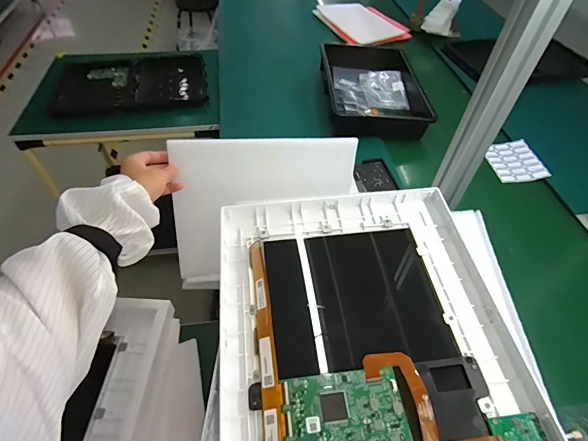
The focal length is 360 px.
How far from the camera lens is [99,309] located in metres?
0.313

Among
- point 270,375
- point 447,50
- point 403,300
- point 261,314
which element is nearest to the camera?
point 270,375

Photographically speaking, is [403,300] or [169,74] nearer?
[403,300]

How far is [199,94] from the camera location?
1154mm

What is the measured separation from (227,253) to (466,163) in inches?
16.30

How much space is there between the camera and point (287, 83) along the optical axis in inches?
50.51

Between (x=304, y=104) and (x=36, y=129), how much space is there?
80.2 centimetres

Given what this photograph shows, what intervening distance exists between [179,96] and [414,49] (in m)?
0.914

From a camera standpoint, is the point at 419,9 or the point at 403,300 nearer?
the point at 403,300

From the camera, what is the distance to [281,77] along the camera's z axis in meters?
1.306

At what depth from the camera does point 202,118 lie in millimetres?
1101

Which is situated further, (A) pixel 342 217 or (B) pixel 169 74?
(B) pixel 169 74

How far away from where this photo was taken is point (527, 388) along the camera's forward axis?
0.977 feet

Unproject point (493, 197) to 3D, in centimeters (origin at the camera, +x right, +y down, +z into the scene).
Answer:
(56.0, -6.5, 101.5)

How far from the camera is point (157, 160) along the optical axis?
527 mm

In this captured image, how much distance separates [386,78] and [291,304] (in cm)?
79.1

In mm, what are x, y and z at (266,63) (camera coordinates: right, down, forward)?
(-102, -593, 1366)

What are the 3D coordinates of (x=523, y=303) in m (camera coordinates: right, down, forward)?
(0.592, 0.214, 0.935)

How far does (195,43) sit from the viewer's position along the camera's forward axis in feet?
5.061

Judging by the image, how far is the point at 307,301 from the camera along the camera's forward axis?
3.668 ft

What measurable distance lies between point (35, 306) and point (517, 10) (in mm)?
570

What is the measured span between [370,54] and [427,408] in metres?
1.198

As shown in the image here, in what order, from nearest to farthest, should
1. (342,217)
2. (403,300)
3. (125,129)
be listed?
(342,217)
(403,300)
(125,129)
